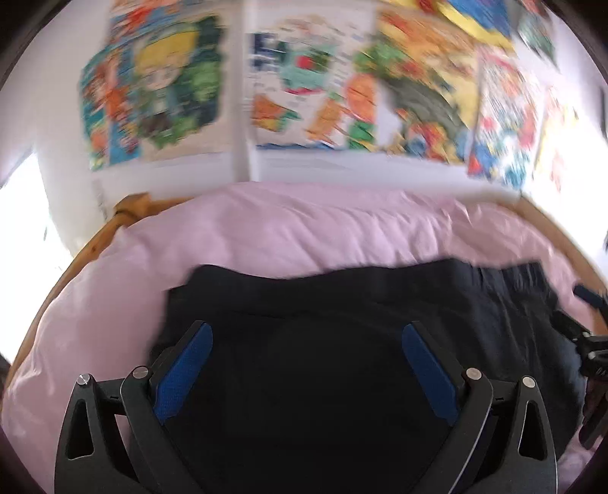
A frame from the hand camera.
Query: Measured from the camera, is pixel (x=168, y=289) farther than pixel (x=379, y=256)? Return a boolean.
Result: false
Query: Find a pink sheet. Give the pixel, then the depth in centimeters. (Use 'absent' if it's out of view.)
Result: (x=304, y=236), 35.4 cm
